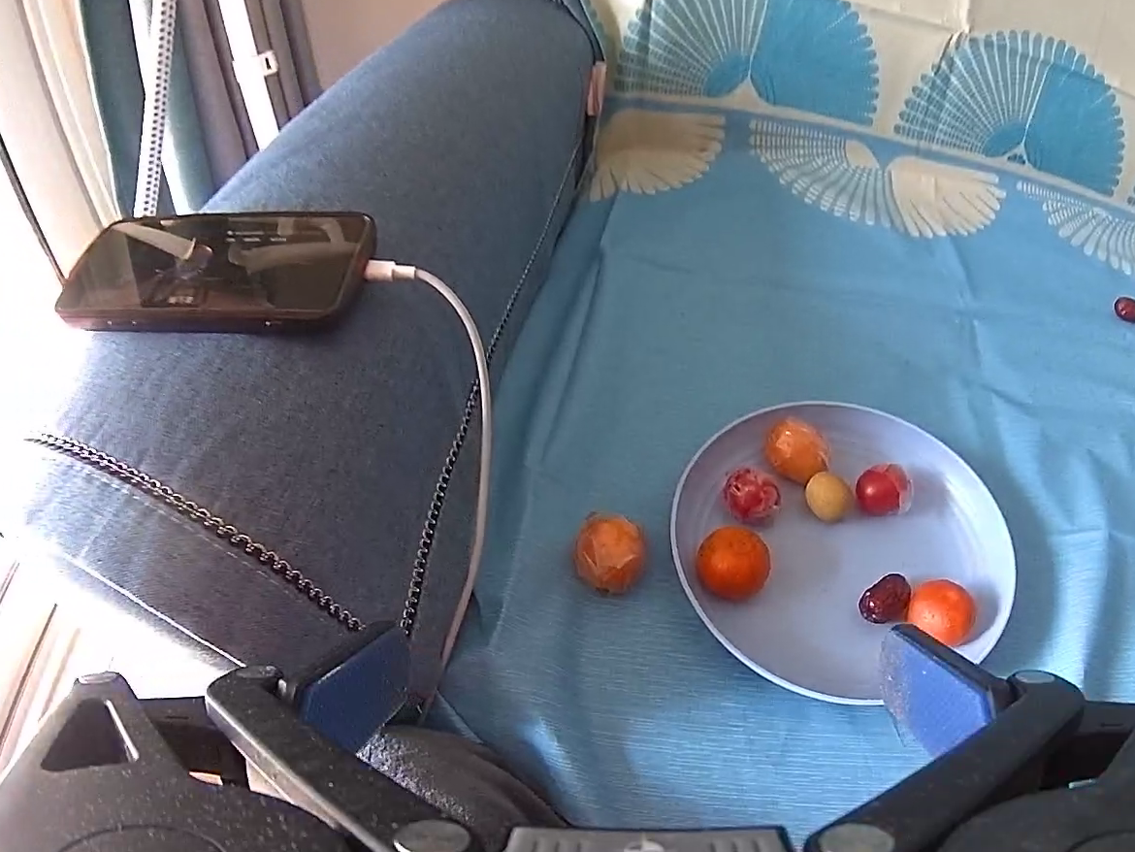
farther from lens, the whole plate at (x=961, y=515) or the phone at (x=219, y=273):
whole plate
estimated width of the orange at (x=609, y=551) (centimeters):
3.7
